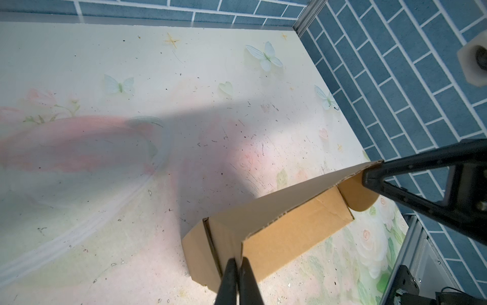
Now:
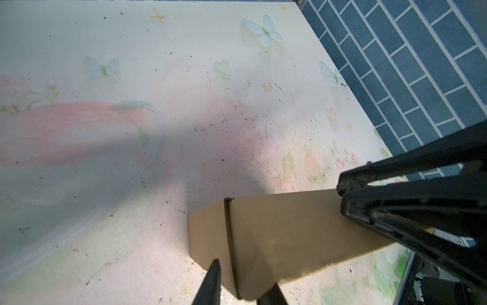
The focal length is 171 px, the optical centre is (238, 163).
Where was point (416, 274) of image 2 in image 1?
[397, 290]
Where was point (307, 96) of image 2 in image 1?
[302, 118]
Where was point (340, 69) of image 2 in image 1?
[333, 93]
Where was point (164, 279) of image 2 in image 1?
[163, 282]
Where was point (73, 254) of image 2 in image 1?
[83, 254]
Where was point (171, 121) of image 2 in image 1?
[178, 136]
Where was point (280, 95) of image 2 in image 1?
[277, 116]
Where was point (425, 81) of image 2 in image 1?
[409, 111]
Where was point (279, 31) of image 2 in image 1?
[279, 57]
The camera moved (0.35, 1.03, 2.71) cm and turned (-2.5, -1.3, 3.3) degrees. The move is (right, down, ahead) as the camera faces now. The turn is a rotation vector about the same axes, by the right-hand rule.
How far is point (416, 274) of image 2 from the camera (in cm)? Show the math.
Same point in image 1: (397, 290)
Lens distortion: small, but non-square pixels can throw off triangulation
Depth by eye ≈ 37.8 cm
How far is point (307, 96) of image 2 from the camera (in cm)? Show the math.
Same point in image 1: (302, 118)
Lens distortion: small, but non-square pixels can throw off triangulation
Depth by eye ≈ 41.5 cm
